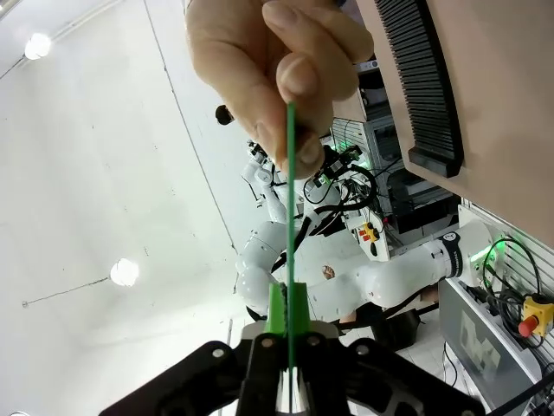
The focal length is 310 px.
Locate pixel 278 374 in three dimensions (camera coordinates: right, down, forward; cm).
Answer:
(0.0, 5.0, 8.8)

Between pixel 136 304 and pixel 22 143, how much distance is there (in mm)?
3616

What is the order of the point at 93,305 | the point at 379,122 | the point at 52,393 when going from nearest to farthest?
the point at 379,122 → the point at 52,393 → the point at 93,305

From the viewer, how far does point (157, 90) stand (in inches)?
173.00

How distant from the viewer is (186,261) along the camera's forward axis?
5.545 metres

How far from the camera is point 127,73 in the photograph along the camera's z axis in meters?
4.169

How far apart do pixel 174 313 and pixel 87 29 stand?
15.839 ft

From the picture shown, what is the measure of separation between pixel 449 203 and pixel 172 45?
171.30 inches

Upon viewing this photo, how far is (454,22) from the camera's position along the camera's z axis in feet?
1.292

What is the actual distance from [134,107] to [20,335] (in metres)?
3.936

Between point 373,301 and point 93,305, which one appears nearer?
point 373,301

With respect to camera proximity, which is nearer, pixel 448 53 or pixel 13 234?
pixel 448 53

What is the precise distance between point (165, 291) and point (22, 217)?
9.620 ft

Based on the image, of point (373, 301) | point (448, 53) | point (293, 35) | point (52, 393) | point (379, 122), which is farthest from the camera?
point (52, 393)

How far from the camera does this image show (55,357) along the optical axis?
12.065 ft

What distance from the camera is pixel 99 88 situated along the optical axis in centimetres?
413.9

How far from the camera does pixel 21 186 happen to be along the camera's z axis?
4.032 metres

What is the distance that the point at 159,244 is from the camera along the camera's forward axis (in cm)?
532.3

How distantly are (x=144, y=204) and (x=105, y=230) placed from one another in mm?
928

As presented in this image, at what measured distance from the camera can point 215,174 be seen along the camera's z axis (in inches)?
199.72

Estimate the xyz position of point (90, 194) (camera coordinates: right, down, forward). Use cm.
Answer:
(-323.0, -34.4, 471.4)

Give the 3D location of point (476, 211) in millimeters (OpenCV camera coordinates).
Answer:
(577, -10, 781)

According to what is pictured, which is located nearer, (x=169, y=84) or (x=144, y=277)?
(x=169, y=84)
